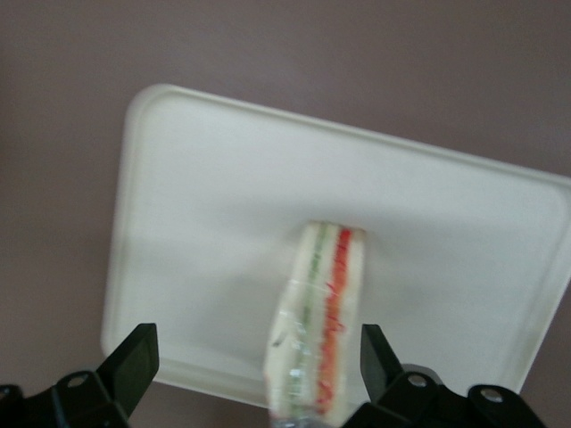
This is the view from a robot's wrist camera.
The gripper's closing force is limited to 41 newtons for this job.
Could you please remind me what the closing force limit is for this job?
The closing force limit for this job is 41 newtons.
Please report the distance between the lens and the surface at x=393, y=267.
Around 0.292 m.
What's the camera's distance to the surface at x=252, y=41?
0.266 m or so.
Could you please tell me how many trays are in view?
There is one tray in view.
Range to the cream tray near x=204, y=204?
About 0.295 m from the camera.
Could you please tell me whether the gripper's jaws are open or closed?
They are open.
Which is further into the scene, the surface at x=262, y=392 or the sandwich near x=321, y=321?
The surface at x=262, y=392 is further.
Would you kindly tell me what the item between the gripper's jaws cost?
Sorry, the photo can't tell me that.
